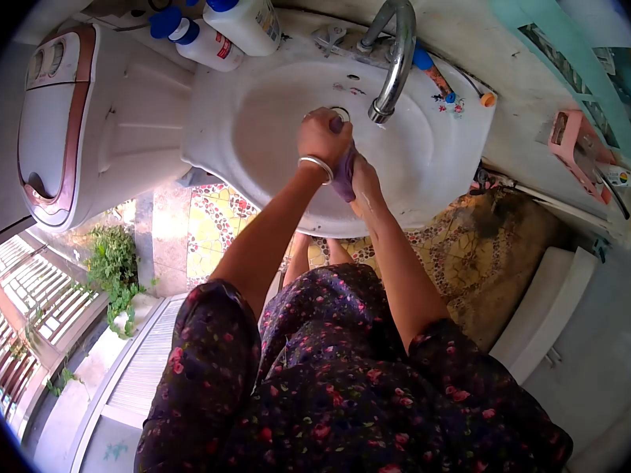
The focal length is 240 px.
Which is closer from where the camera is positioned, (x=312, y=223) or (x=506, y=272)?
(x=312, y=223)

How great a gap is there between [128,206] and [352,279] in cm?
162.3

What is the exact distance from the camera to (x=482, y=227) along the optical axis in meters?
1.358

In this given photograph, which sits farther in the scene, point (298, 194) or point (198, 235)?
point (198, 235)

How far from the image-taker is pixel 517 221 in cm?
132.8

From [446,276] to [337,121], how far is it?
1471mm

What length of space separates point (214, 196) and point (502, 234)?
1.903m

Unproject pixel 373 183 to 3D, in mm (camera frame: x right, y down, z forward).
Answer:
(98, -89, 397)

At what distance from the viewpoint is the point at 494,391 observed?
0.539 ft

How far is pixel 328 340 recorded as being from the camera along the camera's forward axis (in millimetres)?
470

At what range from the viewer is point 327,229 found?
1.611 ft

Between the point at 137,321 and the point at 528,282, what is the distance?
3093mm

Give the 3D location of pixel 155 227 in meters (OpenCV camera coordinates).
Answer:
(-0.978, -0.051, 1.246)

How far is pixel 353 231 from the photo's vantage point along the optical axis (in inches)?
19.20

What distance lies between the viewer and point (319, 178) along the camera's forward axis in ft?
1.237

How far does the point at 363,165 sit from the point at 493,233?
4.972 ft

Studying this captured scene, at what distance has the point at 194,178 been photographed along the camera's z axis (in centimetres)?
67.7

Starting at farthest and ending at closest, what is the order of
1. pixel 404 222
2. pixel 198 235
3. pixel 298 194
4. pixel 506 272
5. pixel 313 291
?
pixel 506 272
pixel 198 235
pixel 313 291
pixel 404 222
pixel 298 194

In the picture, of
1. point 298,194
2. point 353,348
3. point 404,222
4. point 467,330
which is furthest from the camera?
point 467,330

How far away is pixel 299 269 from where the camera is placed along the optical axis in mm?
1017

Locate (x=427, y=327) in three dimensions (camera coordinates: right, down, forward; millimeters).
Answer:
(164, 136, 315)

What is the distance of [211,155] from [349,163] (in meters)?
0.265

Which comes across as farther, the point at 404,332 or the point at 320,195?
the point at 320,195
